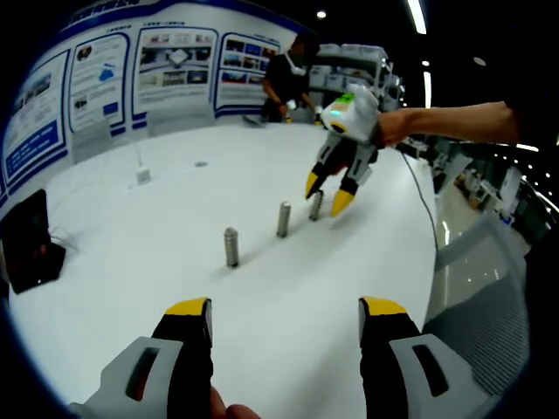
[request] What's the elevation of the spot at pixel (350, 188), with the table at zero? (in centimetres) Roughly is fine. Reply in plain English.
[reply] Relative to the table, the height of the spot at pixel (350, 188) is 8 cm.
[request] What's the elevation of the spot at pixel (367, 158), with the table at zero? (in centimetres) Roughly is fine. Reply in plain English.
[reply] Measured up from the table, the spot at pixel (367, 158) is at 13 cm.
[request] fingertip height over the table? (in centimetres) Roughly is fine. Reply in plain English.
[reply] The fingertips are 8 cm off the table.
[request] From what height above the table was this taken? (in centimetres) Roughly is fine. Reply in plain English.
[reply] The lens's height over the table is 19 cm.
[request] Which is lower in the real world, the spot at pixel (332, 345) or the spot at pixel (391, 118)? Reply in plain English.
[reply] Of the spot at pixel (332, 345) and the spot at pixel (391, 118), the spot at pixel (332, 345) is lower.
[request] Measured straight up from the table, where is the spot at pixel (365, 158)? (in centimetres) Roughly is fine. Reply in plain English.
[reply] Relative to the table, the height of the spot at pixel (365, 158) is 13 cm.
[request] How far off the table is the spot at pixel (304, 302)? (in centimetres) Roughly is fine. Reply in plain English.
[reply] The spot at pixel (304, 302) is 0 cm above the table.
